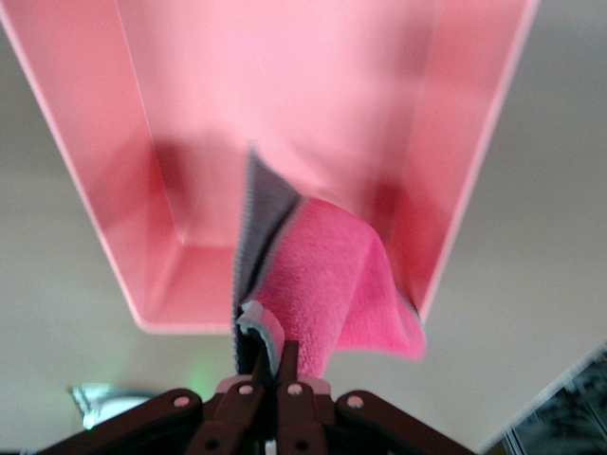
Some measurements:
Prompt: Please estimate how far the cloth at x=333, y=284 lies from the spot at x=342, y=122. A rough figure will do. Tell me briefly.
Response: Just about 16 cm.

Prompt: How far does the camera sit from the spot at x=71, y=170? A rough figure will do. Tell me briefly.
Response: That's 21 cm.

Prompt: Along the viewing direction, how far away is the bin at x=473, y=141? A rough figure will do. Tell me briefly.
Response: The bin at x=473, y=141 sits about 22 cm away.

